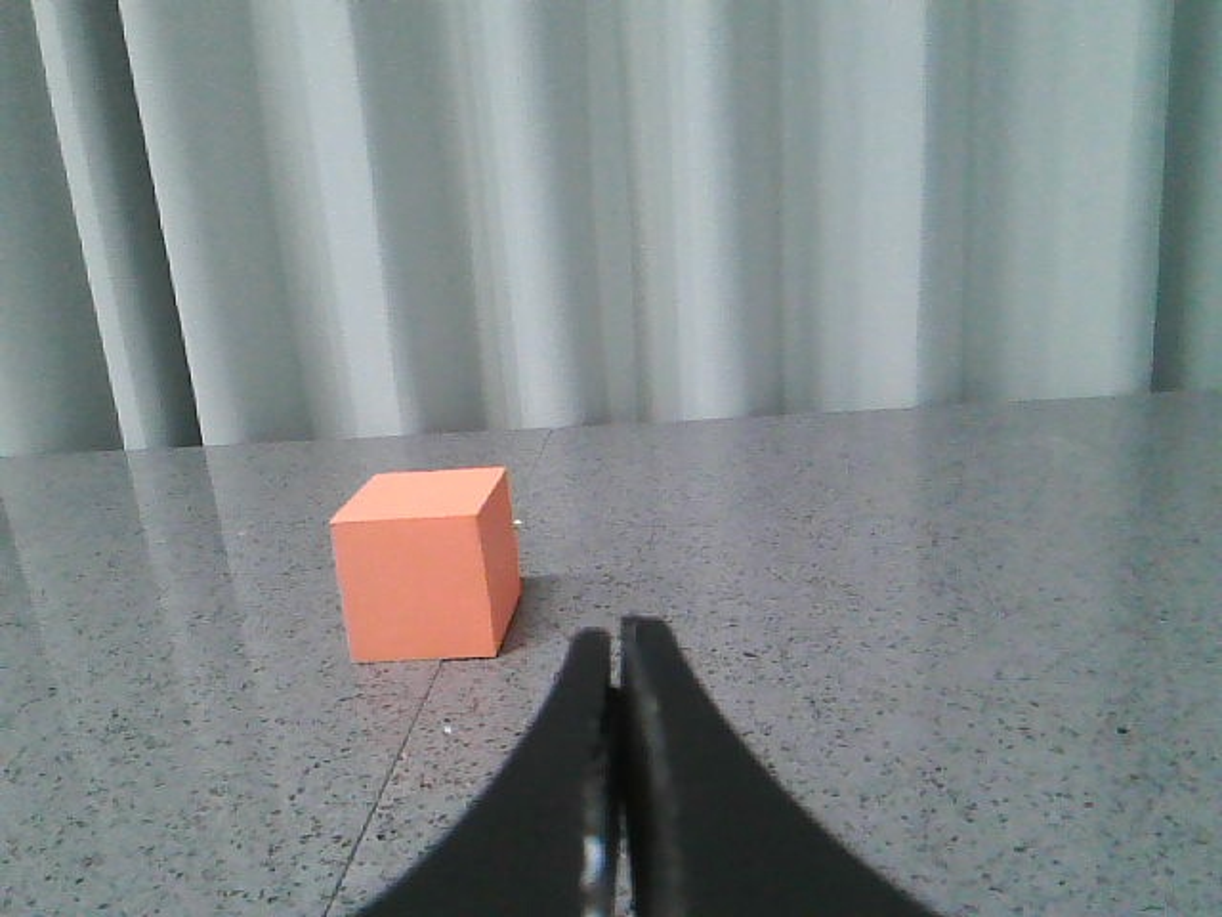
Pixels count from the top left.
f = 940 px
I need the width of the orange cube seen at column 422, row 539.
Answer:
Best guess: 79 mm.
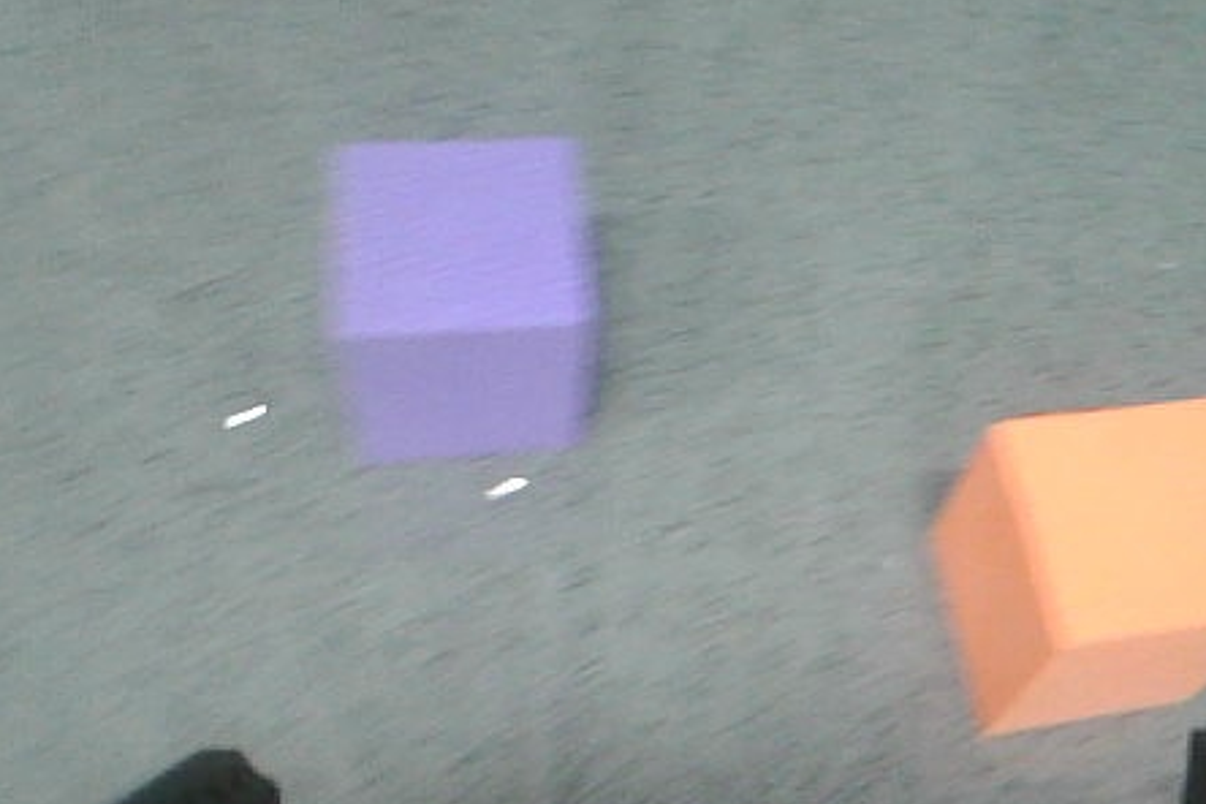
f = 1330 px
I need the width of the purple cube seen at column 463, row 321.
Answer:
Best guess: 63 mm.
